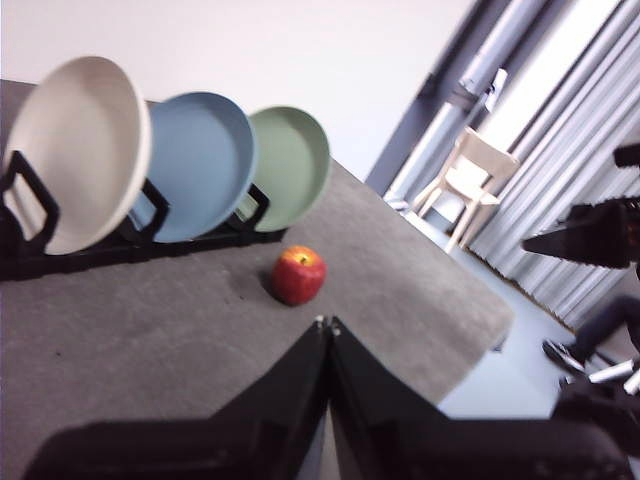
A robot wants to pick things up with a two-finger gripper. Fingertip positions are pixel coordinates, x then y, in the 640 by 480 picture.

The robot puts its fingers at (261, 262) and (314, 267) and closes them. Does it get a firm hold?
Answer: Yes

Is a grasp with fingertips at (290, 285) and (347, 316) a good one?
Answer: No

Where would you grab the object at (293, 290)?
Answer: [[267, 259], [325, 294]]

